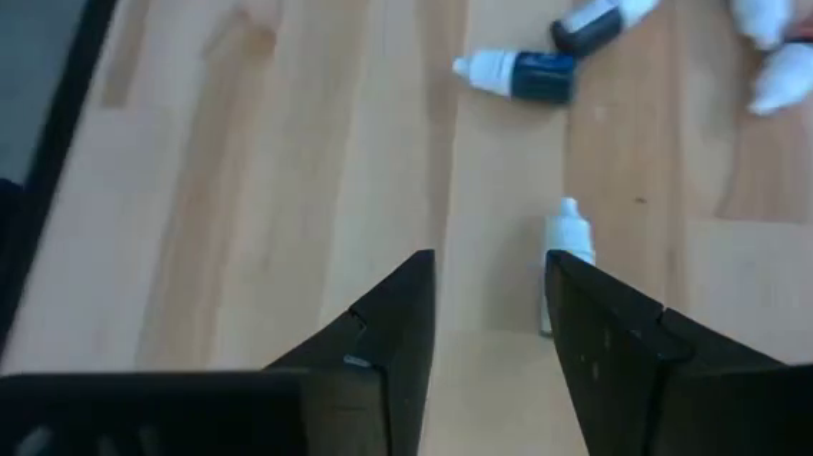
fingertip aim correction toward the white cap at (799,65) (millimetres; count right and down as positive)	+108, -43
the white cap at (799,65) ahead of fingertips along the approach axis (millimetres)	69
